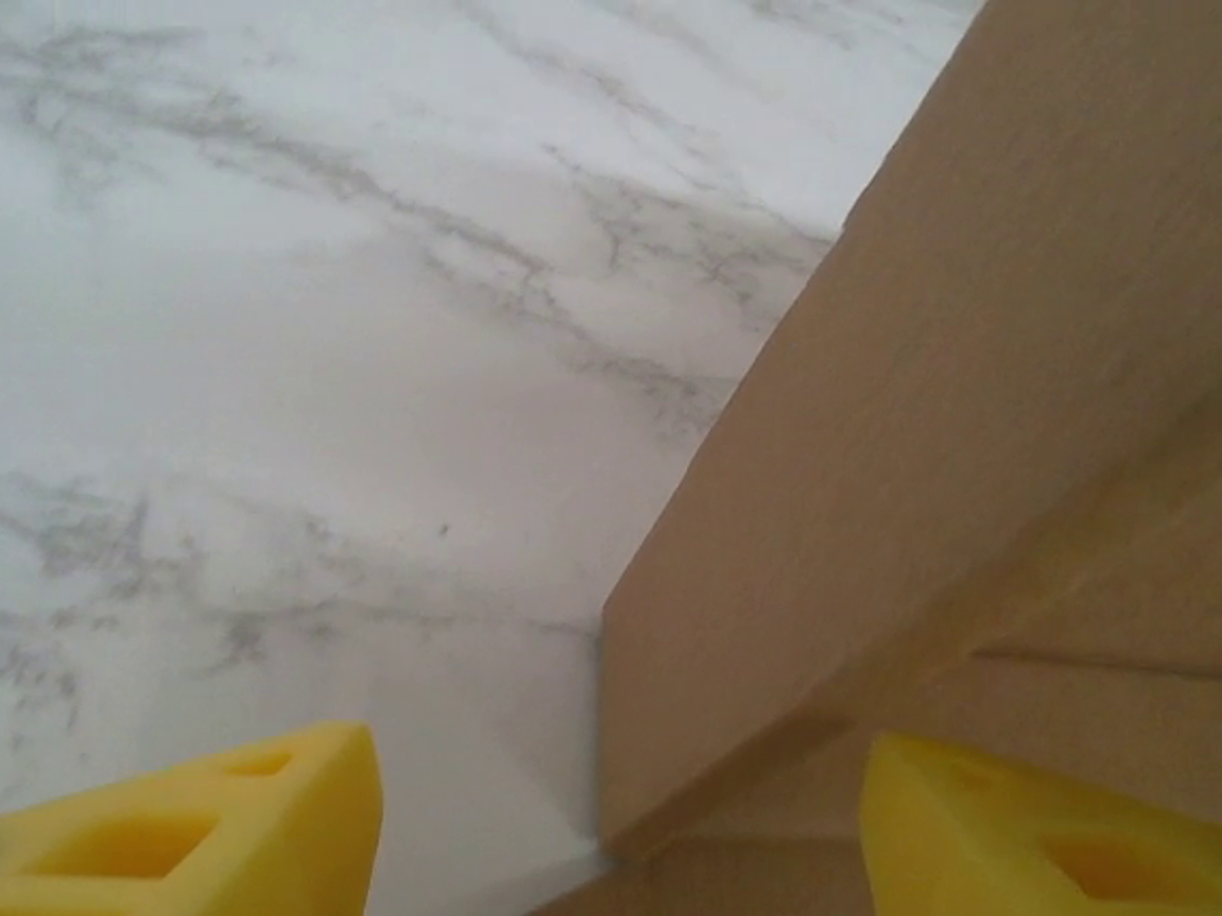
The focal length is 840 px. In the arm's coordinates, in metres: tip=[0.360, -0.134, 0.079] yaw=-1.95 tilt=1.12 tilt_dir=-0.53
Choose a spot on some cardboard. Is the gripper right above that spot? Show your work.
Cardboard: pixel (1039, 354)
Going straight down, the gripper lands at: (510, 875)
Error right in the picture ≈ 0.015 m
Error up in the picture ≈ 0.018 m
Picture right, in the arm's axes = (cos(yaw), sin(yaw)) = (cos(-1.95), sin(-1.95)) = (-0.370, -0.929)
Picture up, in the arm's axes = (-sin(yaw), cos(yaw)) = (0.929, -0.370)
Move = error right × picture right + error up × picture up = 0.015 × (-0.370, -0.929) + 0.018 × (0.929, -0.370) = (0.011, -0.021) m
Target = tip + move = (0.360, -0.134) + (0.011, -0.021) = (0.371, -0.155) m
Distance to move = √(0.011² + (-0.021)²) = 0.024 m
Lined up (within 0.02 m)? 0.024 ≥ 0.02, so no
